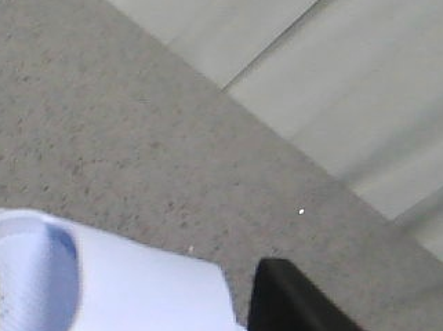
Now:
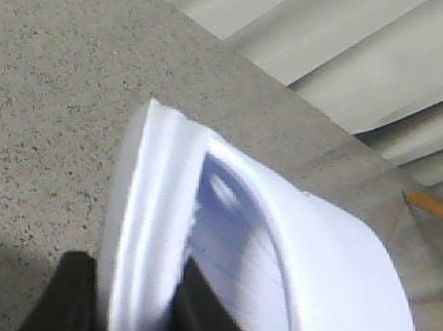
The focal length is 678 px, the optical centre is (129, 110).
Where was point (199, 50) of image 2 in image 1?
[370, 226]
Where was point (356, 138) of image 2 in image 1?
out of view
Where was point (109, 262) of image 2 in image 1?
moved
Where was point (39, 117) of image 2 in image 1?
[249, 256]
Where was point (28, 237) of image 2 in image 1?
out of view
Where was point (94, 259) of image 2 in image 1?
on the gripper
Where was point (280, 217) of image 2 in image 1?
moved
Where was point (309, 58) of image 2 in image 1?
out of view
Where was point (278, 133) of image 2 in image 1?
out of view
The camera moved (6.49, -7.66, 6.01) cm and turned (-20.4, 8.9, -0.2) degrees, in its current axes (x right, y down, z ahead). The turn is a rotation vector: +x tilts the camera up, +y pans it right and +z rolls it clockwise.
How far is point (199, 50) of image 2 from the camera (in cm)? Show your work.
Same point in image 1: (370, 226)
Lens distortion: small
With the camera's turn undone = (370, 226) rotated by (20.4, -8.9, 0.2) degrees = (256, -18)
Disparity in y = -18 - 50 = -68 px
Pixels from centre = -18 - 110 = -128 px
Depth = (focal length · move down - pixels from centre · move ahead) / disparity = (678 · (-7.66) - (-128) · 6.01) / (-68) = (-5193.48 - (-769.28)) / (-68) = -4424.2 / (-68) = 65.1 cm
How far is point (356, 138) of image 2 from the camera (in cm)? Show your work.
Same point in image 1: out of view, so can't triangulate
Estimated depth ≈ 90.2 cm
